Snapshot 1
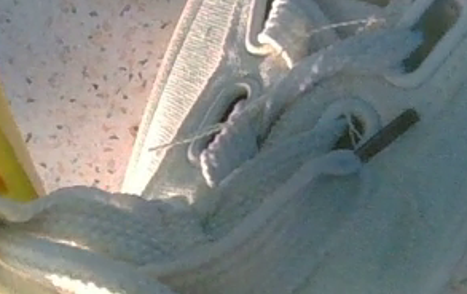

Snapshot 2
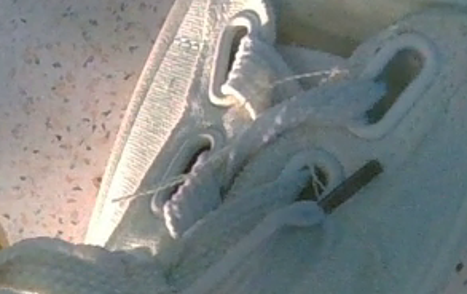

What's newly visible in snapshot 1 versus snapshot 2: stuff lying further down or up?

down

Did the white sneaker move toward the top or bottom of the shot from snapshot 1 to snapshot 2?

bottom

